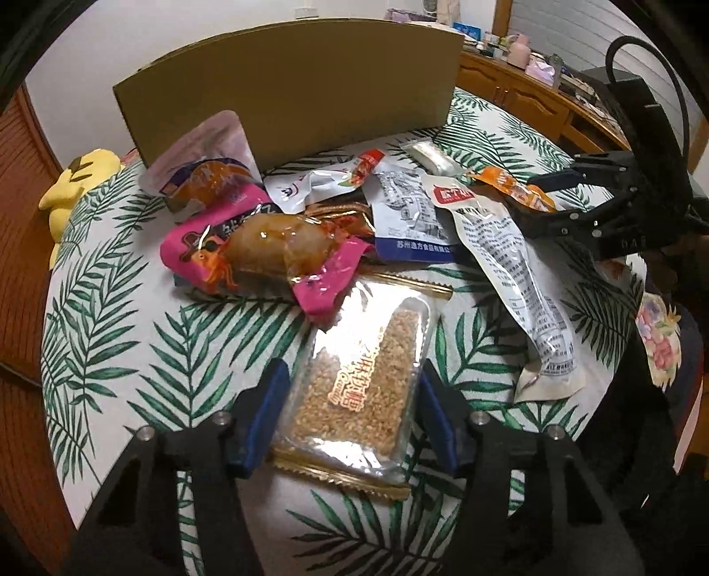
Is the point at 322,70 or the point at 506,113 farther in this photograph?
the point at 506,113

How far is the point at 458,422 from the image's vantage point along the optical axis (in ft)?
0.251

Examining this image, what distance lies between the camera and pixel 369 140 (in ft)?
0.788

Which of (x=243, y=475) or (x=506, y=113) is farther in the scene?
(x=506, y=113)

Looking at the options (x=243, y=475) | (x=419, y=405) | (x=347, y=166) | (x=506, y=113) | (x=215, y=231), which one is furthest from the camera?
(x=506, y=113)

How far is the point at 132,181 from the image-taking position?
0.724 ft

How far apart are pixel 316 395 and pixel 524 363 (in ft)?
0.377

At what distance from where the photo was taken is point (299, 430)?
98 mm

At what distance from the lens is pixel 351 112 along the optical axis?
20.2cm

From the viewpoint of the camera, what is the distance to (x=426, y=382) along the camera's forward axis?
0.103m

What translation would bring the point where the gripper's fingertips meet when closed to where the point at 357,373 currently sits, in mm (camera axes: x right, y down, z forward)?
(3, -2, -21)

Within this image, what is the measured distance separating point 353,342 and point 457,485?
8.7cm

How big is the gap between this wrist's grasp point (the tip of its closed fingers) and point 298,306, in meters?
0.042

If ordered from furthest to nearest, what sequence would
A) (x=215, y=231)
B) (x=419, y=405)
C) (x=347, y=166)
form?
(x=347, y=166)
(x=215, y=231)
(x=419, y=405)

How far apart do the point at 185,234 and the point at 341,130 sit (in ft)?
0.541

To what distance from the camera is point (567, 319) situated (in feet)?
0.458

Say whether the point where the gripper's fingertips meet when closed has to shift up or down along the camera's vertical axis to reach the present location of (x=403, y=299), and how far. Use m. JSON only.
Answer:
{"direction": "up", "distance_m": 0.032}

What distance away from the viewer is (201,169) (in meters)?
0.132

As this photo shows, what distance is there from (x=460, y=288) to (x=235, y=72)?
0.669ft

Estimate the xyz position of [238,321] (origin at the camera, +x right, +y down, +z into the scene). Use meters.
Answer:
(-0.062, 0.016, 0.139)

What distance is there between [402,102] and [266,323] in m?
0.236

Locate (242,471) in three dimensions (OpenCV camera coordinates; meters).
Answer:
(-0.031, 0.050, 0.060)

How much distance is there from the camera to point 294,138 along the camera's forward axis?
0.198 meters

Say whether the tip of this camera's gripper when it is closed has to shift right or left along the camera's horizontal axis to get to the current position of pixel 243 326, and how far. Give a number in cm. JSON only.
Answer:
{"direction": "left", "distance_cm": 5.8}

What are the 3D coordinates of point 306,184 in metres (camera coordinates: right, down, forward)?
(-0.031, -0.074, 0.173)

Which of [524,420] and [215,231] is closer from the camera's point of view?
[524,420]

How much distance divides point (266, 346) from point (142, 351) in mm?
84
